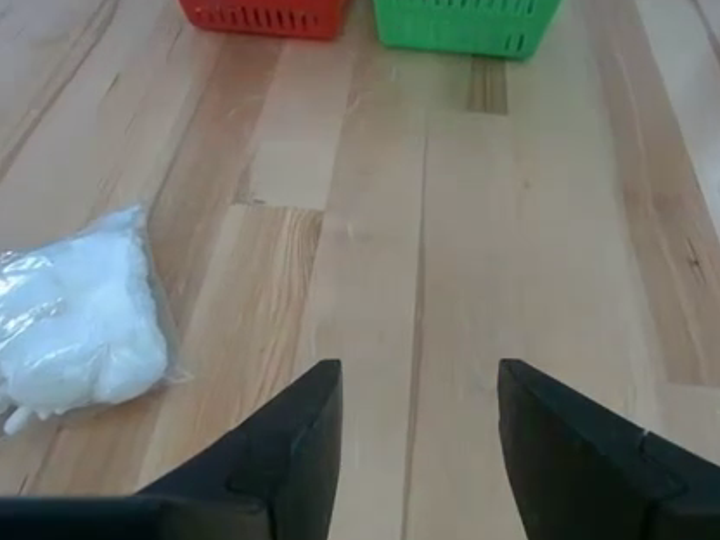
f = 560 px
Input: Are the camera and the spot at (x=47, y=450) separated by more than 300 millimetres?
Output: no
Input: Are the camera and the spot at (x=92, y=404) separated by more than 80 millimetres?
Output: yes
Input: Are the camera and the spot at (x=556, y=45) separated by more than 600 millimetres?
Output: no
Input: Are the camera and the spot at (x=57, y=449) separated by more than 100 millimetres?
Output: yes
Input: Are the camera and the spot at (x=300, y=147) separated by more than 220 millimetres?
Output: yes
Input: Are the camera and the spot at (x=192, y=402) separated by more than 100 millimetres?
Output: yes
